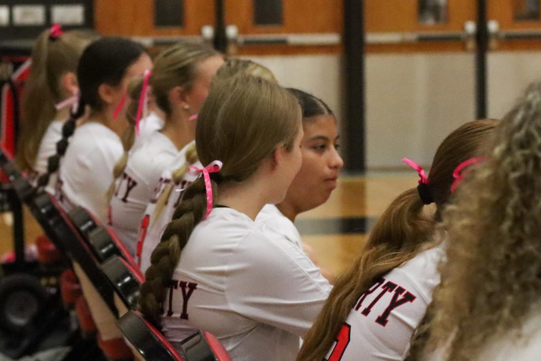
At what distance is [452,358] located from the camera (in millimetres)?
2211

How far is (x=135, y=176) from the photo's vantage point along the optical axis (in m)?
6.32

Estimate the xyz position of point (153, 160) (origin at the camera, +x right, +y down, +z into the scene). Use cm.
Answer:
(-32, -6, 629)

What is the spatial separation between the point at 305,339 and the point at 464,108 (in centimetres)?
1399

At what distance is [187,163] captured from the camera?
17.9ft

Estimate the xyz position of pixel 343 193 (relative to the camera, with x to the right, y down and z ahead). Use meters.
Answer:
(0.46, 0.08, 14.57)

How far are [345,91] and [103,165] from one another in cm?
980

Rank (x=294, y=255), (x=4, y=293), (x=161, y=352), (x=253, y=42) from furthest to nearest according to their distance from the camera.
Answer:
(x=253, y=42)
(x=4, y=293)
(x=294, y=255)
(x=161, y=352)

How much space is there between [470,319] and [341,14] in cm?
1483

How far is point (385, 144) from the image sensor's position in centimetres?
1711

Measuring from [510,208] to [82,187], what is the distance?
520 centimetres

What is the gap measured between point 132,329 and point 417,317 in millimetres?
402

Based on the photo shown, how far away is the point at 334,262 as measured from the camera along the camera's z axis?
369 inches

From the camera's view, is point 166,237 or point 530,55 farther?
point 530,55

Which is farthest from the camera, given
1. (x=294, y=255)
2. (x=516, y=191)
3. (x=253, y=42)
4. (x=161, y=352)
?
(x=253, y=42)

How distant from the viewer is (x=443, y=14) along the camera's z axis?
17.0 metres

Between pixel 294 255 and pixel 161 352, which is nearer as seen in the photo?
pixel 161 352

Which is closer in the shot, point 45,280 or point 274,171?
point 274,171

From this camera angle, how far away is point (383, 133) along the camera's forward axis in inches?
673

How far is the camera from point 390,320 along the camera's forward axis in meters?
3.11

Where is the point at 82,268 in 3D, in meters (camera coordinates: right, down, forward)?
(-0.42, 0.19, 5.07)

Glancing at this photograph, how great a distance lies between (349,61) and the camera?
1683 centimetres

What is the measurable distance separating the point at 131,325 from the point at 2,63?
693 centimetres
